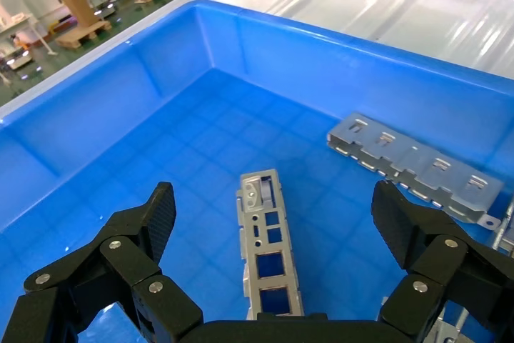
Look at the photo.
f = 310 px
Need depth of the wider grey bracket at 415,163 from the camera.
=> Close to 212 mm.
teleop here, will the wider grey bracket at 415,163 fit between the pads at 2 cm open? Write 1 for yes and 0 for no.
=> 0
